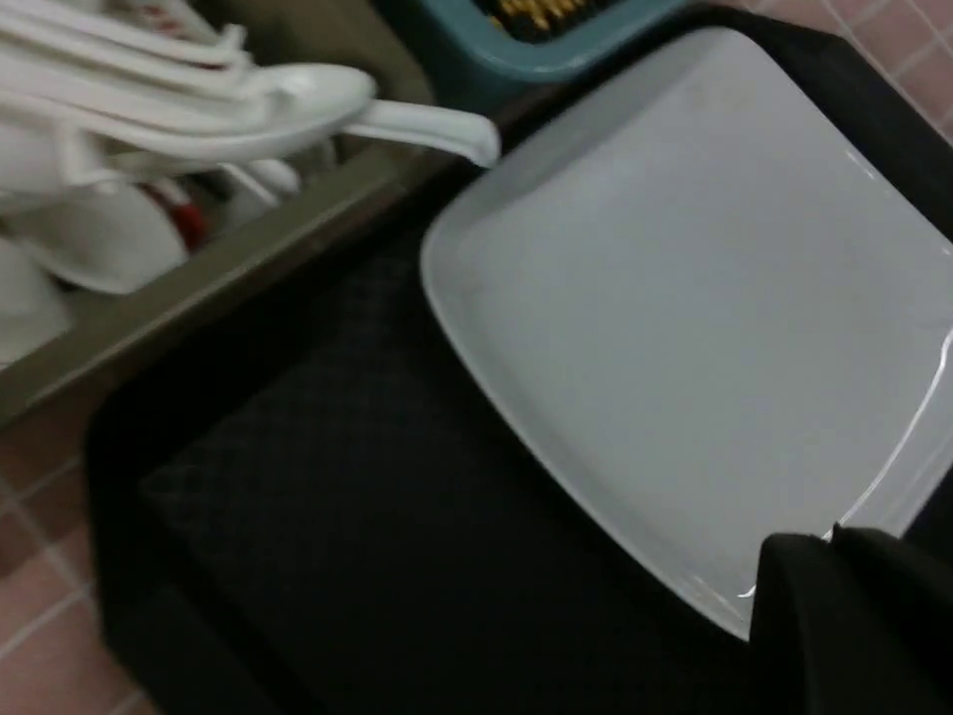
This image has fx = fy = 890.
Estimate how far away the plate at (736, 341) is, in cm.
39.1
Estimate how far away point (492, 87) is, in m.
0.340
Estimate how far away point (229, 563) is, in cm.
30.9
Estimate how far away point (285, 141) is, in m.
0.276
